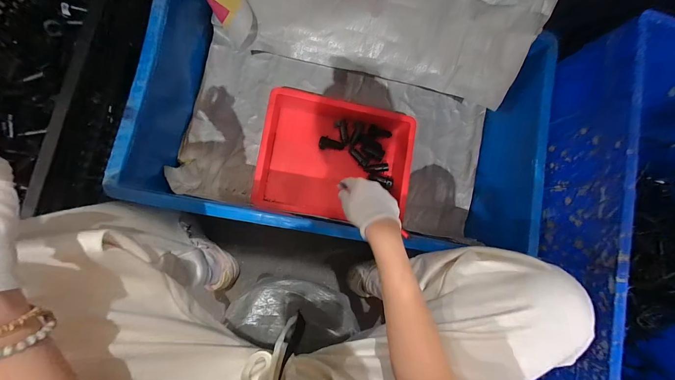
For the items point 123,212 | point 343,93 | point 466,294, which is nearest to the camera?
point 466,294

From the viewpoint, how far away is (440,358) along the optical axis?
12.14 inches

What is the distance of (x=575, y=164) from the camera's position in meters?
0.542

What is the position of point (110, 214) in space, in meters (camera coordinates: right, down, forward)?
(-0.332, 0.036, 0.419)

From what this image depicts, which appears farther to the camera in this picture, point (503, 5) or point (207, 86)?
point (207, 86)

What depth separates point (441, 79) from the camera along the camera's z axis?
647mm

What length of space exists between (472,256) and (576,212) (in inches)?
11.07

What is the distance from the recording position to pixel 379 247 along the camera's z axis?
14.07 inches

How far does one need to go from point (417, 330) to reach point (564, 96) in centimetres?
59.7

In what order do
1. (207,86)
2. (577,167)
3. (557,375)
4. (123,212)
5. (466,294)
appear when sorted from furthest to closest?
(207,86)
(577,167)
(557,375)
(123,212)
(466,294)

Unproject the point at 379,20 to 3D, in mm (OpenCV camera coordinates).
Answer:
(87, -345, 584)

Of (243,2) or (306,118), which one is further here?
(306,118)

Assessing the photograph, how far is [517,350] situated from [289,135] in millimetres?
591

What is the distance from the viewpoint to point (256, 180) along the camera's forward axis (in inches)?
24.30

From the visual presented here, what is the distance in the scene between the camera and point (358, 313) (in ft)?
2.275

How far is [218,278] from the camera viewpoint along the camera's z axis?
594mm

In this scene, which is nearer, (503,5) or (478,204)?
(503,5)

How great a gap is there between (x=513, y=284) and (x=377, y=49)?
0.521m

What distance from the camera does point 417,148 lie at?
762mm

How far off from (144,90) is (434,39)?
56.3cm

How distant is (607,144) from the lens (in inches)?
19.33

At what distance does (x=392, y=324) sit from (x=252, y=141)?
53.4 cm

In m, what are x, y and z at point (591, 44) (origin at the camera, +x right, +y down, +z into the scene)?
(0.501, -0.286, 0.565)
